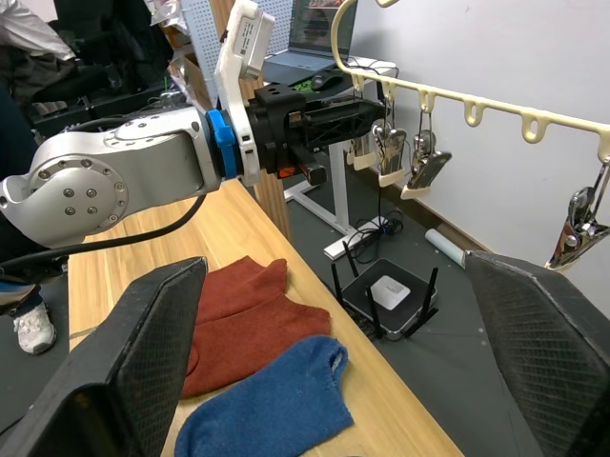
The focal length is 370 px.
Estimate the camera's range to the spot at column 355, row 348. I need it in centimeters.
38.1
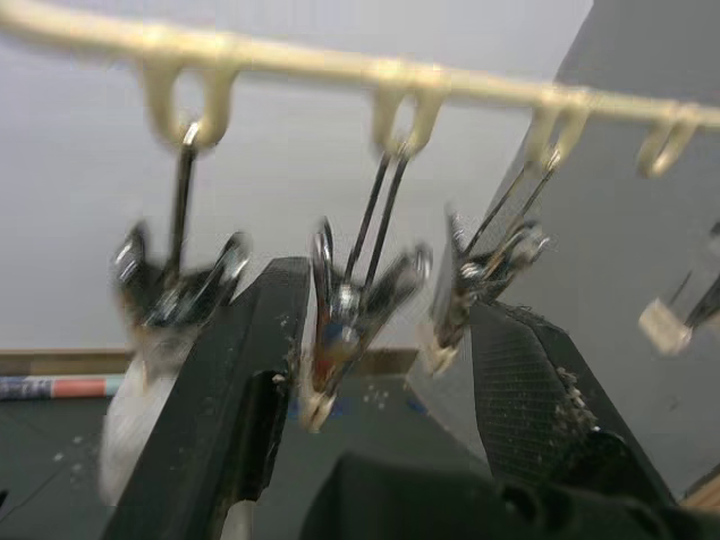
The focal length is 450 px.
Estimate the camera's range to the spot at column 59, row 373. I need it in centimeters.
84.7
